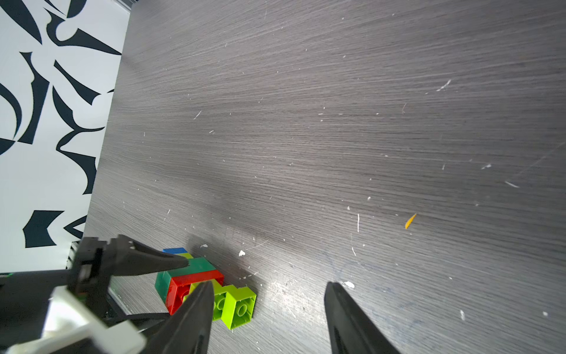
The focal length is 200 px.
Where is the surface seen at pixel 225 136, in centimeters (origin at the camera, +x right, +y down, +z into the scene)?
(-7.5, -6.3, 31.9)

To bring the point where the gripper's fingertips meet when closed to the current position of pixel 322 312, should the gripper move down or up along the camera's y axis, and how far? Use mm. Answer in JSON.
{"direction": "down", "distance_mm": 77}

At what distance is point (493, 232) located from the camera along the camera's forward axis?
14.7 cm

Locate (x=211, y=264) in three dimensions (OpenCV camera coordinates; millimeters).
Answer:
(-91, 119, 296)

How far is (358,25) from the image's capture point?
0.742 ft

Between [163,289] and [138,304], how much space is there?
0.707 feet

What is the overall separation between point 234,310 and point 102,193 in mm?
563

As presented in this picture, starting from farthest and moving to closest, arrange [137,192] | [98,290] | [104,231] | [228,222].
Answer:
[104,231], [137,192], [228,222], [98,290]

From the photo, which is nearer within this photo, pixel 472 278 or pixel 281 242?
pixel 472 278

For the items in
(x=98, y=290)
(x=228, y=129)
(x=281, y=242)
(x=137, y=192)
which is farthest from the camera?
(x=137, y=192)

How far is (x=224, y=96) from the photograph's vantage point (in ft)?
1.096

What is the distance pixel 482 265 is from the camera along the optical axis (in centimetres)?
14.8

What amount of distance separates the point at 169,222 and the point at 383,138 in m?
0.364

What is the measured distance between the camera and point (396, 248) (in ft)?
0.580

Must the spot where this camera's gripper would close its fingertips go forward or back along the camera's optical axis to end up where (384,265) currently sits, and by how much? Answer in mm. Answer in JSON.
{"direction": "forward", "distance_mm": 85}

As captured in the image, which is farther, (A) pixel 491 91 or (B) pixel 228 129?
(B) pixel 228 129

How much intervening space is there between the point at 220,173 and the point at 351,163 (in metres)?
0.196

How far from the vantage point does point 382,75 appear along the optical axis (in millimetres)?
205

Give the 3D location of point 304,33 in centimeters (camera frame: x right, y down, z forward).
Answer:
(4.3, -18.2, 26.5)

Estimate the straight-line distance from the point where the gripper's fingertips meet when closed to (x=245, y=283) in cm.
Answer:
18.5

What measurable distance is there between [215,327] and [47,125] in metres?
0.787

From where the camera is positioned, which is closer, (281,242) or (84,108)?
(281,242)

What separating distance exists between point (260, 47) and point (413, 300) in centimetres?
34.5

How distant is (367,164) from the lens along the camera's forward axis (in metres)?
0.200

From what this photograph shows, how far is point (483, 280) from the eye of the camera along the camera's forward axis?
0.146 meters

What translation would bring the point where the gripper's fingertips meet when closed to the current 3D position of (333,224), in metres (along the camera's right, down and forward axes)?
(0.063, -0.005, 0.115)

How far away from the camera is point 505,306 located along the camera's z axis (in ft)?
0.456
